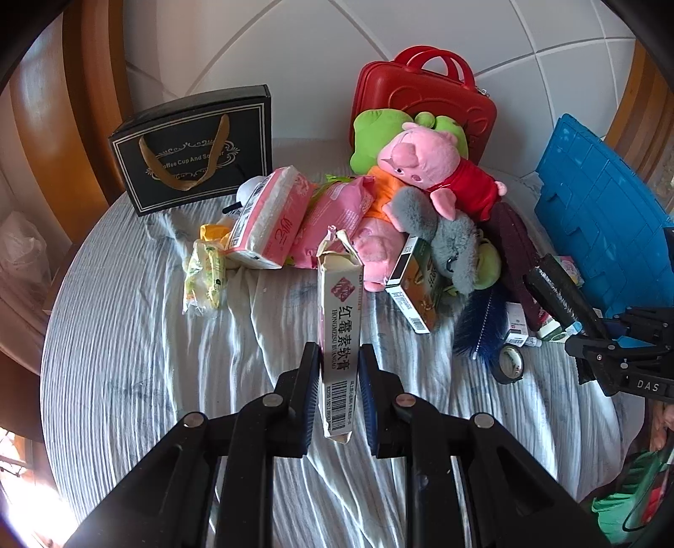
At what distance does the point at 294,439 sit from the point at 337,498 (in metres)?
0.216

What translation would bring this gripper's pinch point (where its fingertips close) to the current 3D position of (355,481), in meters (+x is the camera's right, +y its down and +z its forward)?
(0.019, 0.164, 0.079)

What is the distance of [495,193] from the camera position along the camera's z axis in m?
0.310

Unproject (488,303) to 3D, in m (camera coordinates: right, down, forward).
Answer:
(0.225, 0.026, 0.339)

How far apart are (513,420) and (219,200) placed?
0.585 m

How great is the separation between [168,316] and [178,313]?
0.015 m

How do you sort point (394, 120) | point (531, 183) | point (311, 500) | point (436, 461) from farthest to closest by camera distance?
point (531, 183) > point (394, 120) > point (311, 500) > point (436, 461)

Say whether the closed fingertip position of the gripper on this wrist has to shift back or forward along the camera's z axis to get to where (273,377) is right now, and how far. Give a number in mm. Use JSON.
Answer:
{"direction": "forward", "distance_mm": 133}

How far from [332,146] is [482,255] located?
0.452 m

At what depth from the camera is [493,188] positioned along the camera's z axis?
310 mm

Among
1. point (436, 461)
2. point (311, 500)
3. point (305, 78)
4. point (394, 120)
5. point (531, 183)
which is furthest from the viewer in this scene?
point (531, 183)

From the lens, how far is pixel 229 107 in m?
0.296

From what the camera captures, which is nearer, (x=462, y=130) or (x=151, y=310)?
(x=151, y=310)

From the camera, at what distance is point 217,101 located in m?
0.286

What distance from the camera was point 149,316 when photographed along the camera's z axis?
284 millimetres

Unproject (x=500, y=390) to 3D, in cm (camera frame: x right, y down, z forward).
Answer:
(22.0, 14.1, 27.8)

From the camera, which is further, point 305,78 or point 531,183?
point 531,183

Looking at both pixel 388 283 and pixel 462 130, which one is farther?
pixel 462 130

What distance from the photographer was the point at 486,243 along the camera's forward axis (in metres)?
0.337

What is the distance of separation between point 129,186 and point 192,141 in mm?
149

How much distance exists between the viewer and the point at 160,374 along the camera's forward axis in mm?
246

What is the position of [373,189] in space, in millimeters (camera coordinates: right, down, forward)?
(50, -133, 337)

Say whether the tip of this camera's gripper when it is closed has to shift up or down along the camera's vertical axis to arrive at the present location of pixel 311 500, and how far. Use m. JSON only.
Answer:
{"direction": "down", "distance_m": 0.181}

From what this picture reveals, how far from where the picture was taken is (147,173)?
0.323 metres

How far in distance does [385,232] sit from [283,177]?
14.1cm

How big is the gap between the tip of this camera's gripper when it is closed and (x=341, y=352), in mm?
18

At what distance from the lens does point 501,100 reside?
0.477 m
